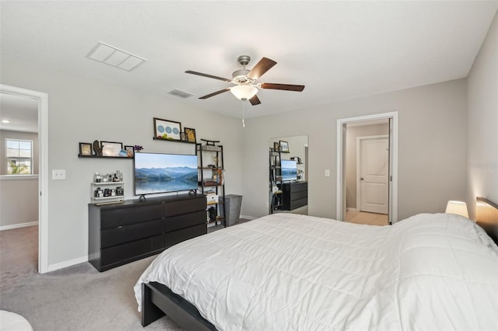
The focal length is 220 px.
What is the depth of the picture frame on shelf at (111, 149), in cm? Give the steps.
Edges: (101, 149), (122, 149)
Actual size: about 31.0 cm
Size in pixels = 122 - 101 = 21 px
Depth = focal length * actual size / size in pixels = 220 * 31.0 / 21 = 324.8 cm
